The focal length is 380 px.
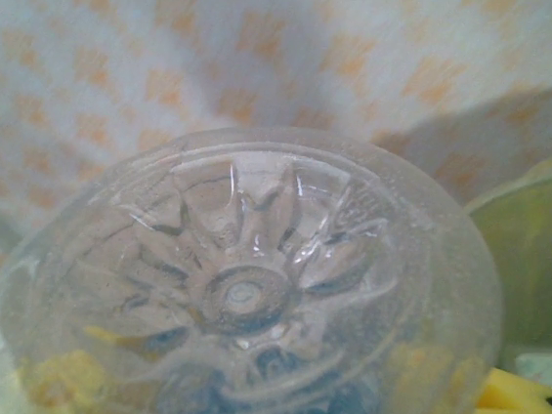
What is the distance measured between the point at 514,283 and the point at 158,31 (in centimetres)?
46.1

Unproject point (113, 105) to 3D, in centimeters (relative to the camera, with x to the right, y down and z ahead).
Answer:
(-21.7, -13.5, 50.6)

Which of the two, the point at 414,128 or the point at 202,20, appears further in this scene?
the point at 414,128

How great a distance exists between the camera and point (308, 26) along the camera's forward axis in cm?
39.0

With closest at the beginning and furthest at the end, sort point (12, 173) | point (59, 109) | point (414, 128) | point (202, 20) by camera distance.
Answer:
point (202, 20), point (414, 128), point (59, 109), point (12, 173)

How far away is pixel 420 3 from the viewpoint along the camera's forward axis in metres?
0.357

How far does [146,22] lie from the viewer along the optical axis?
42.1 cm

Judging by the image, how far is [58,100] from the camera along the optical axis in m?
0.519

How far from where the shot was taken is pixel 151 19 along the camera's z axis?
417mm

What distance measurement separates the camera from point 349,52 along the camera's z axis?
40.0 centimetres

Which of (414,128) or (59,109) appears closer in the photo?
(414,128)

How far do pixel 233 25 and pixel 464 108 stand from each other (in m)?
0.265

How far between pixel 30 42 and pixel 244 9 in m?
0.284

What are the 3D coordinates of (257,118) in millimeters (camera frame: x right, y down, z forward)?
(-23, -110, 476)

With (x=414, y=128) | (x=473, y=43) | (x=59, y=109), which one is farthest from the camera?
(x=59, y=109)

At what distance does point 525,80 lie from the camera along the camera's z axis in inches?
15.13

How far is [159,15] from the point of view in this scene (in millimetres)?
413

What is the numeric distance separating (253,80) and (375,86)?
13.8 centimetres

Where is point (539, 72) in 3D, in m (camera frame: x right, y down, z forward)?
(0.259, -0.132, 0.377)

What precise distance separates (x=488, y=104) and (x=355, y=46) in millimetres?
157

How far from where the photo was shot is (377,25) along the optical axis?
377 mm
